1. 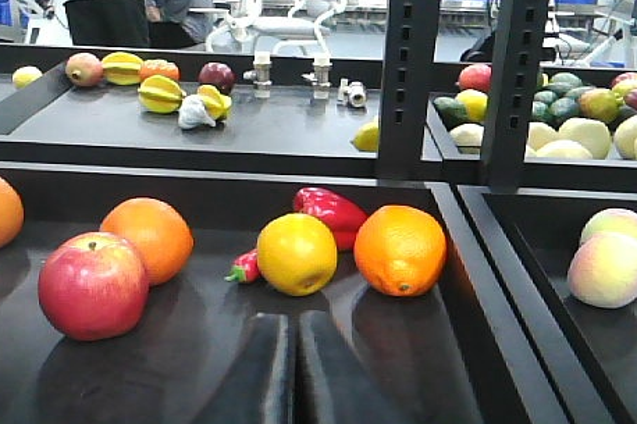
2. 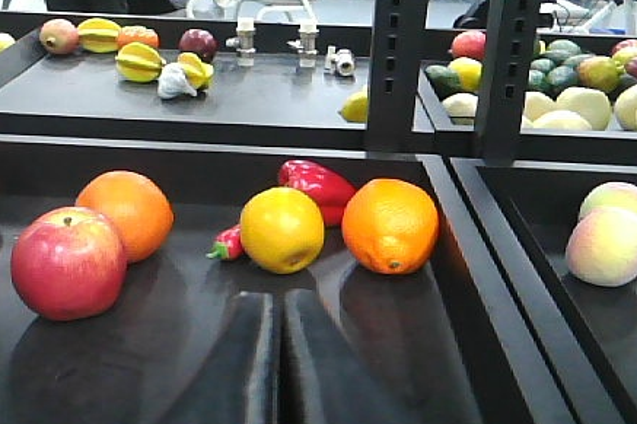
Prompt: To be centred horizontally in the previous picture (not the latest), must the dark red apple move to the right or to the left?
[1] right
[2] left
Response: 1

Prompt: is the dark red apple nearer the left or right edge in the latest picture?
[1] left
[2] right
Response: 1

